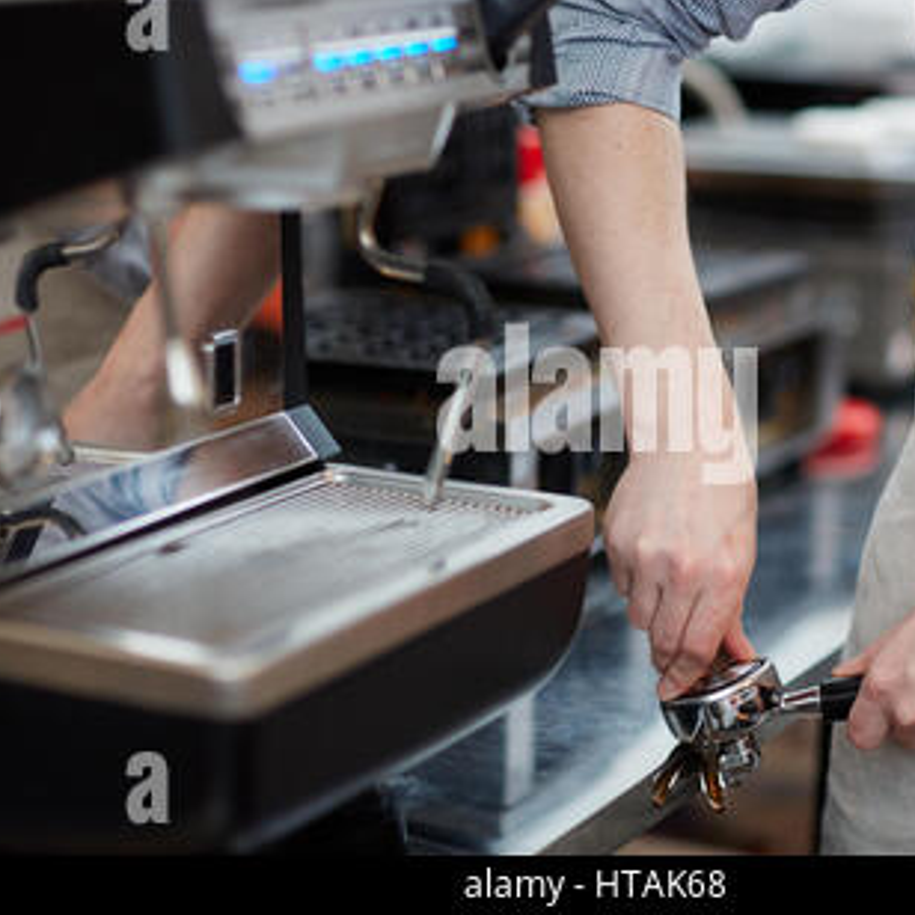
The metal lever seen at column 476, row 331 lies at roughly 6 ft from the camera.
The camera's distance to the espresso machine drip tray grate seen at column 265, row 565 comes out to 5 ft.
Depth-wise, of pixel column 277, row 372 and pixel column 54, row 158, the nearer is pixel column 54, row 158.
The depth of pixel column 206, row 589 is 5 ft.
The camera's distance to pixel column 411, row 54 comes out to 4 ft.
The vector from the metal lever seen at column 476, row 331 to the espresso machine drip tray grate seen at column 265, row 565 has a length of 1 ft.
